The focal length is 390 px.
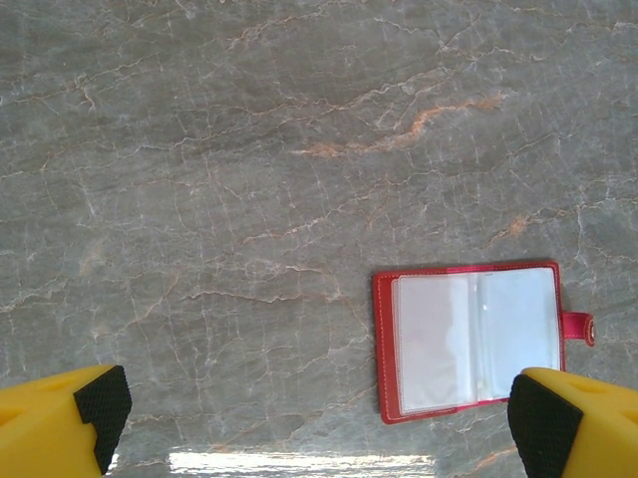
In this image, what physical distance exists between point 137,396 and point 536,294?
29.1 centimetres

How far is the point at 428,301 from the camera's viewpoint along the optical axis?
27.8 cm

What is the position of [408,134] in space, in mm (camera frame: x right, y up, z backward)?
(70, 78, -289)

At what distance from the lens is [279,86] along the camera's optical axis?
10.58 inches

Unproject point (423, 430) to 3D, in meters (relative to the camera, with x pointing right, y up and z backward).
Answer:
(0.079, -0.138, -0.282)

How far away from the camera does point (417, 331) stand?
275 mm

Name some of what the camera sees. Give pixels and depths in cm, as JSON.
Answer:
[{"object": "card holder", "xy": [469, 340], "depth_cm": 28.4}]

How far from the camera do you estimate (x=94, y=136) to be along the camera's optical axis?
9.47 inches

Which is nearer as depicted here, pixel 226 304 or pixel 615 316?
pixel 226 304

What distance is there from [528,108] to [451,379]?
0.734ft

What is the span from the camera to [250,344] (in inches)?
10.10

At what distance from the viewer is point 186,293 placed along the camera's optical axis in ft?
0.817

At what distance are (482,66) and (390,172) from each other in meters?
0.120

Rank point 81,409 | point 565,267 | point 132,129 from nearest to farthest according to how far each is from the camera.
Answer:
1. point 81,409
2. point 132,129
3. point 565,267

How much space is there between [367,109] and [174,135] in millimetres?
135

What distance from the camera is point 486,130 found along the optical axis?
0.305 metres

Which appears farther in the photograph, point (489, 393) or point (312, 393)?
point (489, 393)

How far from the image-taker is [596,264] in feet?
1.063
